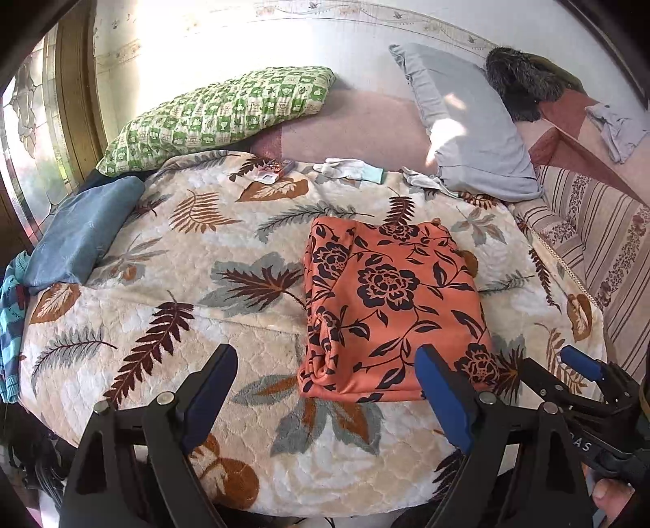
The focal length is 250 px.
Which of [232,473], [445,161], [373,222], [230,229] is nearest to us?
[232,473]

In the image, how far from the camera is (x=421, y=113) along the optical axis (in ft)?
1.83

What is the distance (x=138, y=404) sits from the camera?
7.90 inches

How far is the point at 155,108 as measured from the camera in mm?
462

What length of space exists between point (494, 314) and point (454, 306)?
0.14m

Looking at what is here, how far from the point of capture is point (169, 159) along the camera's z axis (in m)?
0.53

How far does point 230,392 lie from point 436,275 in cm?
29.0

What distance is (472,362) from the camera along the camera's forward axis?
233 mm

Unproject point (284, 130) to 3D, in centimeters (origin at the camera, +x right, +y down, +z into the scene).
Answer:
(-10.7, -40.6, 58.7)

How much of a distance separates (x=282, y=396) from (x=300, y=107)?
614mm

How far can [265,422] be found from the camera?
0.22 metres

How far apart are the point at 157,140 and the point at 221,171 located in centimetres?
20.8

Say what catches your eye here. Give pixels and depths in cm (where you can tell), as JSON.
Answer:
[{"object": "grey pillow", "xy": [467, 126], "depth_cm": 48.5}, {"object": "leaf-patterned blanket", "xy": [183, 252], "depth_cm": 37.3}, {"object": "green checked pillow", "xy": [219, 114], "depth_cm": 47.7}, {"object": "window", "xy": [33, 142]}, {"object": "small packet", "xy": [272, 171], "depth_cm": 56.2}, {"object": "folded blue cloth", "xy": [81, 236]}]

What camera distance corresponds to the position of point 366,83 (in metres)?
0.70

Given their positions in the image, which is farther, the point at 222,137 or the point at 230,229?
the point at 222,137

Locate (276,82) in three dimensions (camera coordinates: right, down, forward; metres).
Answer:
(-0.120, -0.502, 0.478)

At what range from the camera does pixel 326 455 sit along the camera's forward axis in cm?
20.3
